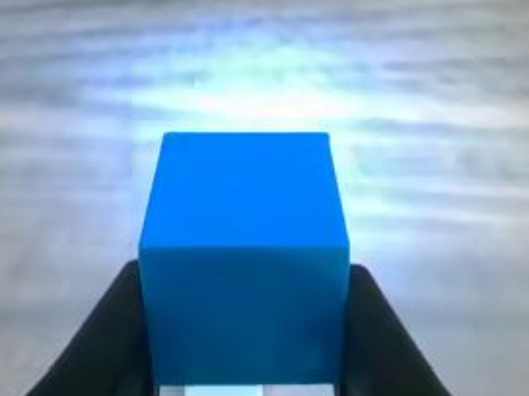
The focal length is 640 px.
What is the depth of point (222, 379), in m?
0.080
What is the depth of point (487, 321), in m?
0.212
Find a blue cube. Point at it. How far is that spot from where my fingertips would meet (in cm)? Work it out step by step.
Where the fingertips would meet: pixel (256, 299), depth ≈ 9.9 cm
Blue cube: pixel (246, 261), depth ≈ 7.7 cm
Ahead = object depth - fingertip depth = 7.7 - 9.9 = -2.2 cm
Right of the fingertips ≈ -0.1 cm
Down from the fingertips ≈ -1.2 cm
Straight-line distance = √(ahead² + right² + down²) = √((-2.2)² + (-0.1)² + (-1.2)²) = 2.5 cm
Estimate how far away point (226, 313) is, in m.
0.078
